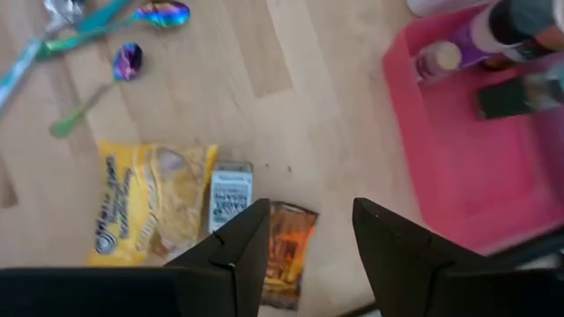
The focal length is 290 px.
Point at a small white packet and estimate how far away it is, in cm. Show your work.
Position in the image: (228, 195)
Opposite edges: (210, 196), (251, 198)
Size in the image = sqrt((251 - 210)**2 + (198 - 196)**2) = 41 px
Real size ~ 4.2 cm
Depth = focal length * real size / size in the image = 290 * 4.2 / 41 = 29.7 cm
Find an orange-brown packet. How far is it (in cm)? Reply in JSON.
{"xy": [284, 255], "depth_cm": 32.0}
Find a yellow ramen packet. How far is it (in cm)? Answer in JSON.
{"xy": [144, 202], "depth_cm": 27.2}
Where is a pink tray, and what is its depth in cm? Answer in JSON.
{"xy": [477, 158], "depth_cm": 36.9}
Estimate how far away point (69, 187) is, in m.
0.312
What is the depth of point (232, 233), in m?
0.074
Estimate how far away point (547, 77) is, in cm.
27.3
